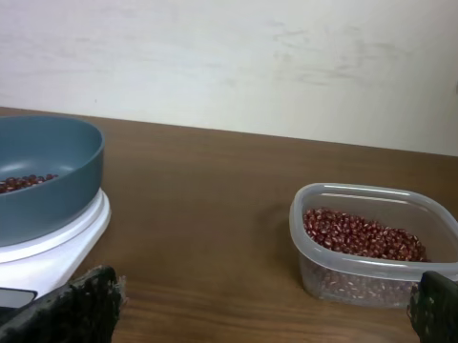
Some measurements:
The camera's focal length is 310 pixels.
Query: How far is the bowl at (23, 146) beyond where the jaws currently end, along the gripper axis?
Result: I'd say 0.254 metres.
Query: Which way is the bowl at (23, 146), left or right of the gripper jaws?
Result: Hmm, left.
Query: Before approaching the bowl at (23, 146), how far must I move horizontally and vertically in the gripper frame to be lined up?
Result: Move the gripper 0.282 metres left and 0.047 metres down.
